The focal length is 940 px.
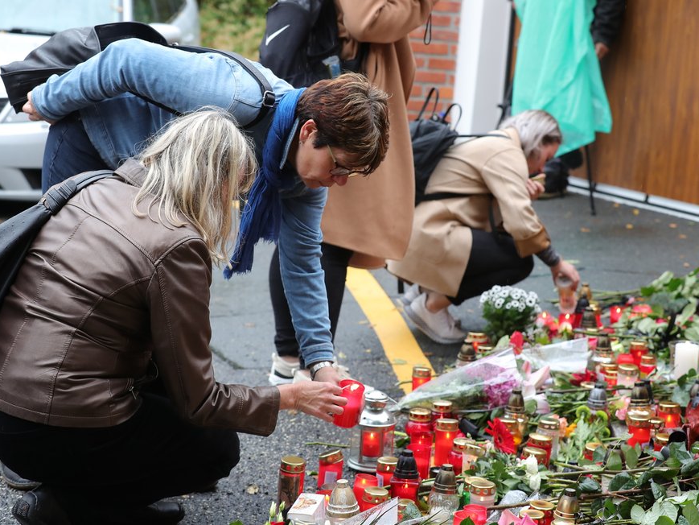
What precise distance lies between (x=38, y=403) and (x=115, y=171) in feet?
2.02

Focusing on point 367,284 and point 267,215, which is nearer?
point 267,215

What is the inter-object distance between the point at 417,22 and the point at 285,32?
52 centimetres

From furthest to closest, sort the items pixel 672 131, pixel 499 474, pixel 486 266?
pixel 672 131 > pixel 486 266 > pixel 499 474

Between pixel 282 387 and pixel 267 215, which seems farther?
pixel 267 215

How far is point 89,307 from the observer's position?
88.1 inches

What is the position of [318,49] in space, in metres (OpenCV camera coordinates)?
(-0.12, -0.81, 3.59)

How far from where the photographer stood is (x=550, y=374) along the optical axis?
142 inches

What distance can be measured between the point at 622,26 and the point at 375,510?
6.20 meters

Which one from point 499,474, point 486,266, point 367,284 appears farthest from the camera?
point 367,284

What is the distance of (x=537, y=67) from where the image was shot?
23.7 feet

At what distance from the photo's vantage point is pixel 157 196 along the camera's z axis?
7.58 ft

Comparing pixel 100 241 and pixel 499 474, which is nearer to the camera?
pixel 100 241

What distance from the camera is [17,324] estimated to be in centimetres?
228

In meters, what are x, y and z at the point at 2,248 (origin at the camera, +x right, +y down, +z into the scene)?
(-0.83, -0.03, 2.28)

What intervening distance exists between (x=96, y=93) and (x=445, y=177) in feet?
6.67

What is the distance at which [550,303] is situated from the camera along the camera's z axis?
5.13 m

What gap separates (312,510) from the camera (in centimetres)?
237

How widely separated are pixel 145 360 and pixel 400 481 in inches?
31.5

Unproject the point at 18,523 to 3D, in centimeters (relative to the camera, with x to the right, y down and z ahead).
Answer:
(-96, 76, 275)

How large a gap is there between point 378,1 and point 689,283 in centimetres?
219

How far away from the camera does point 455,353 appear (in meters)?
4.43

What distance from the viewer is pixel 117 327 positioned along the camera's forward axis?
2293 mm
